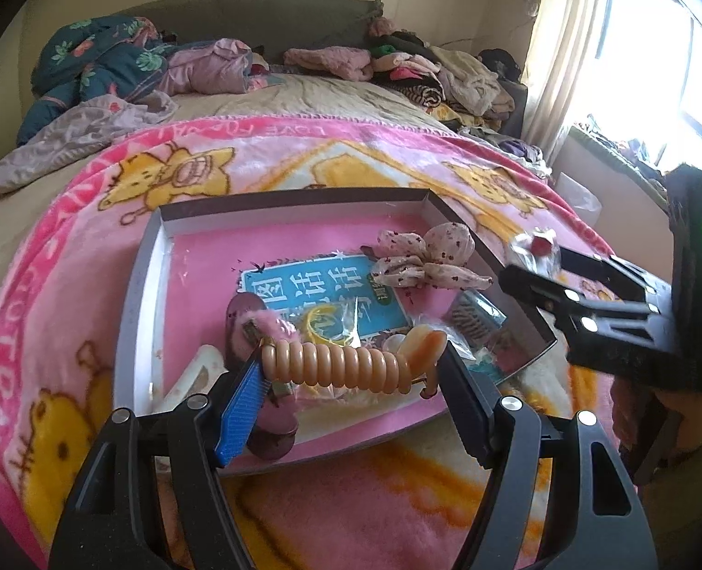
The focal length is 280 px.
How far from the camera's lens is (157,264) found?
0.203 m

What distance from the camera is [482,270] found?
260 millimetres

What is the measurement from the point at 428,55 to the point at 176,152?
1647 millimetres

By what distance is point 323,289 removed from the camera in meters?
0.226

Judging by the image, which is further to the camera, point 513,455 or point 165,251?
point 165,251

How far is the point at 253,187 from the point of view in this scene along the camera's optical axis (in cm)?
31.5

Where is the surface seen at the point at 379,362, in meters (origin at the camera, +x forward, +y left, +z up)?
(0.108, -0.011, -0.030)

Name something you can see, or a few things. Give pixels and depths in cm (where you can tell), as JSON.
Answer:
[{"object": "floral scrunchie", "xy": [422, 260], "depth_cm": 24.1}, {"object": "open box", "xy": [279, 200], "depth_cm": 26.4}, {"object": "tan coil hair tie", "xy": [339, 366]}]

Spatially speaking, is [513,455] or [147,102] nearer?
[513,455]

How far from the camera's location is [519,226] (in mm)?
387

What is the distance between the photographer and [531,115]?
1284 mm

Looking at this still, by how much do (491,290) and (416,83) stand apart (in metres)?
1.475

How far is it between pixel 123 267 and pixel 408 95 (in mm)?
1540

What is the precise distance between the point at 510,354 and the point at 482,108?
5.340ft

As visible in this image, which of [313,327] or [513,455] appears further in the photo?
[313,327]

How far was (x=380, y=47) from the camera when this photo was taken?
1.238m

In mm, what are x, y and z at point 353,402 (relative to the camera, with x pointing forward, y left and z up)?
(160, -1, -71)

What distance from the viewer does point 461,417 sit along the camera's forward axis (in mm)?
79
